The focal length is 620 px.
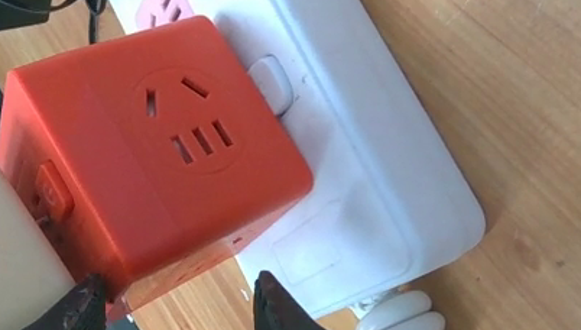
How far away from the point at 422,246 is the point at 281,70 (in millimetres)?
57

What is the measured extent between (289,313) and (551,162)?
74mm

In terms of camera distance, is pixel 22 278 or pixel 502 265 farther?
pixel 502 265

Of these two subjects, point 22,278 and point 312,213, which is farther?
point 312,213

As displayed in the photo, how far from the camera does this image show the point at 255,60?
0.561 feet

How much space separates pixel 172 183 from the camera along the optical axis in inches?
5.66

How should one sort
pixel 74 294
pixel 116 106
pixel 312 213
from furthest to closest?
pixel 312 213 → pixel 116 106 → pixel 74 294

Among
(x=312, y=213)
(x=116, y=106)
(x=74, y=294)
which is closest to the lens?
(x=74, y=294)

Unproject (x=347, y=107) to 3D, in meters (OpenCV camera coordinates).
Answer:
(0.013, -0.013, 0.153)

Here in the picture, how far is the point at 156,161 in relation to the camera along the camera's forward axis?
144mm

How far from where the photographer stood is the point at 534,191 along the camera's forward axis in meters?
0.15

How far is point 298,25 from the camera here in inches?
6.19

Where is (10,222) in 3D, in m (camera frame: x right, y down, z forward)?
(-0.062, 0.013, 0.130)

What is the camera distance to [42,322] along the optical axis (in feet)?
0.33

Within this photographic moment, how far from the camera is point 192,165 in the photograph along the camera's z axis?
0.15m

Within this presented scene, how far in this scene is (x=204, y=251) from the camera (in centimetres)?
15.0

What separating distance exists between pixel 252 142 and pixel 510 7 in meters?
0.07

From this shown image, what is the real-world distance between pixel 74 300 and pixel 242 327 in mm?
177

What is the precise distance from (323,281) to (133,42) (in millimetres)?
82

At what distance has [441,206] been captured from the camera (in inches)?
6.01

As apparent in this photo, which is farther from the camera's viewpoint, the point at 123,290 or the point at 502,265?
the point at 502,265

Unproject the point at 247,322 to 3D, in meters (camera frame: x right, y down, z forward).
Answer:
(-0.020, 0.071, 0.277)
